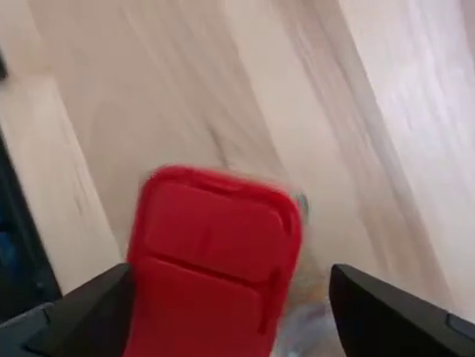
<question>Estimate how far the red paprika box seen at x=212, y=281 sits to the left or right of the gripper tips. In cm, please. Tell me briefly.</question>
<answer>Maybe 0.6cm left.</answer>
